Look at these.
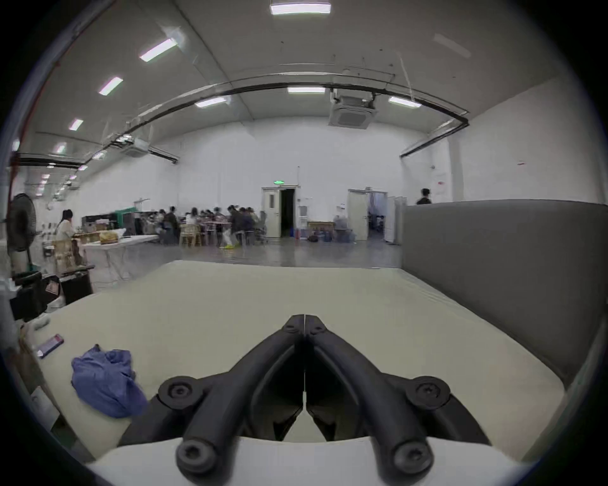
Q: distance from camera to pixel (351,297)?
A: 0.85 m
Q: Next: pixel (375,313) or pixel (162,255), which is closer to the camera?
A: Pixel (375,313)
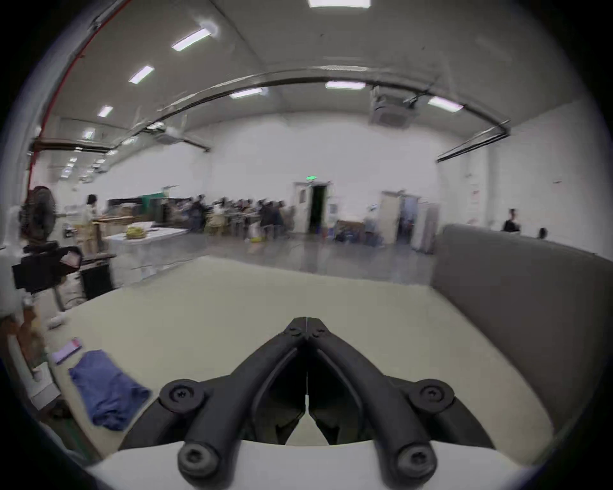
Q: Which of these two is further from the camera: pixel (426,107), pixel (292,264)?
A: Pixel (426,107)
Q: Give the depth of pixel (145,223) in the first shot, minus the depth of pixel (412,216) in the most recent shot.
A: -1.96 m
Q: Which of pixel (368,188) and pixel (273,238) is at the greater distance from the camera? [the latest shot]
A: Pixel (368,188)
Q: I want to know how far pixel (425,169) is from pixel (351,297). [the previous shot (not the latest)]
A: 8.87 m
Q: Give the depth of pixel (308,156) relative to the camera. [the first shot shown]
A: 6.95 m
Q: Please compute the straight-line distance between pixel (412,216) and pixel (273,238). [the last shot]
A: 5.96 m
